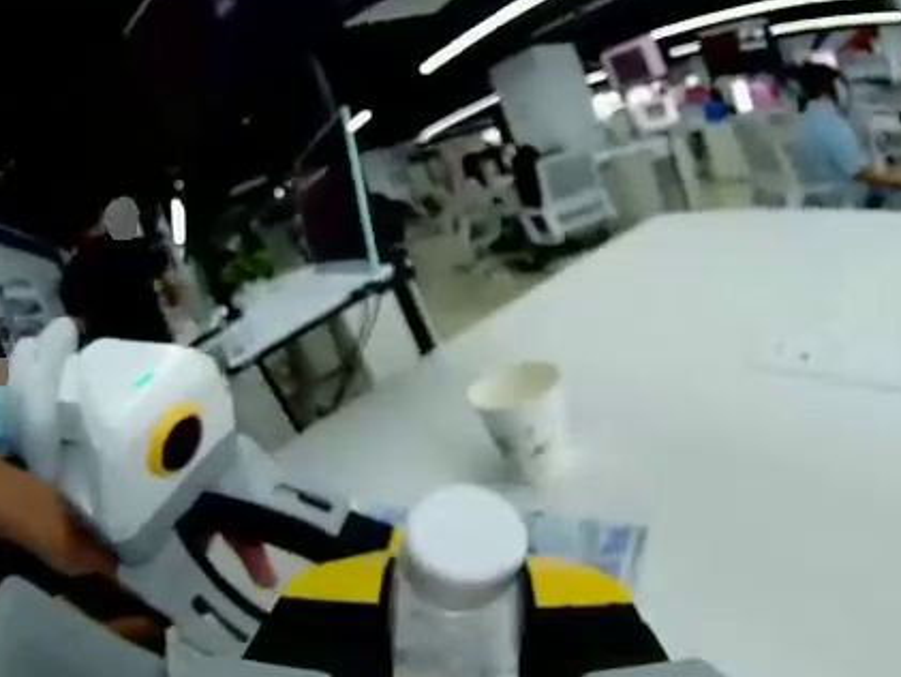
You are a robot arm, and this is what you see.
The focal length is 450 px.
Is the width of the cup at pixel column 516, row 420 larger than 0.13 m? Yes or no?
No
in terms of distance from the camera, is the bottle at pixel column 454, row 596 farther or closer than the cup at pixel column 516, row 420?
Closer
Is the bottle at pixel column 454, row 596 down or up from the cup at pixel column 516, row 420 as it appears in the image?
Down
